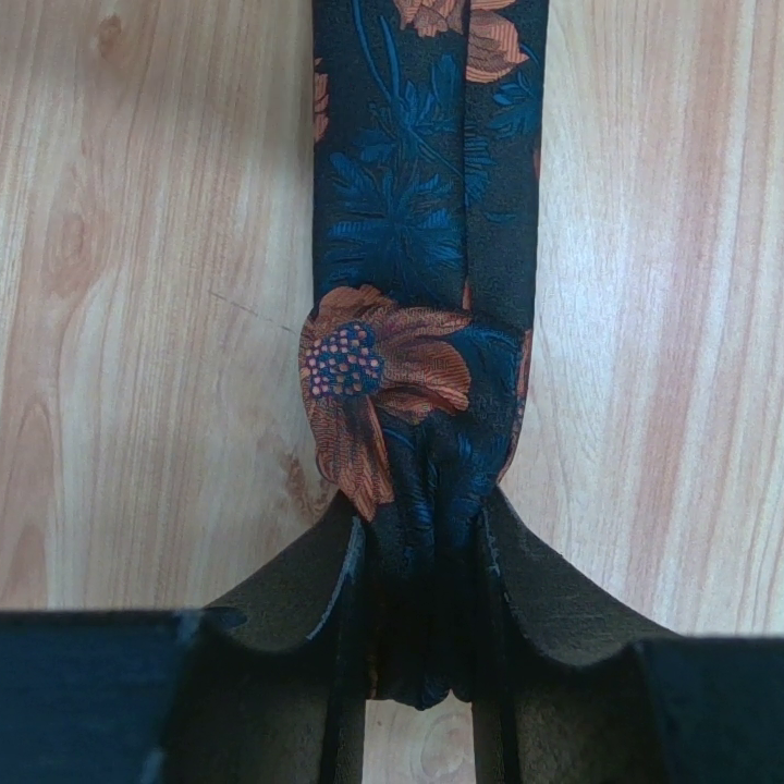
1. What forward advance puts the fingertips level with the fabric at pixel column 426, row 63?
That'd be 2.6 inches.
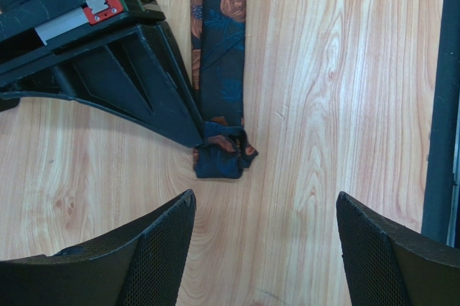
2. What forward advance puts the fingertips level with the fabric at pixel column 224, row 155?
That'd be 2.0 inches.
